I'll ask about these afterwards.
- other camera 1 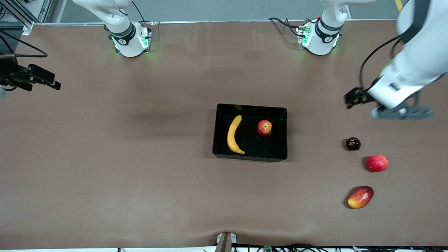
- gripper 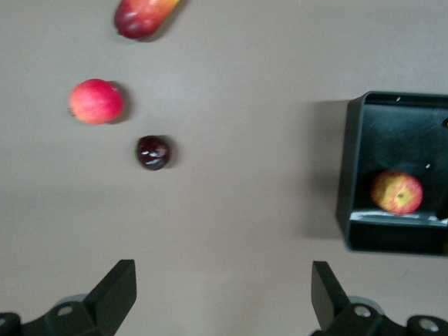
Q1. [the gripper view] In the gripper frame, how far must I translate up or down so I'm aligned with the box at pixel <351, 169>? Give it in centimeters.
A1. up by 2.8 cm

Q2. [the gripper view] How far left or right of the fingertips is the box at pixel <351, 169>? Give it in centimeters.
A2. right by 17.6 cm

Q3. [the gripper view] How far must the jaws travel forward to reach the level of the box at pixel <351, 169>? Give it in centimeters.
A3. 29.5 cm

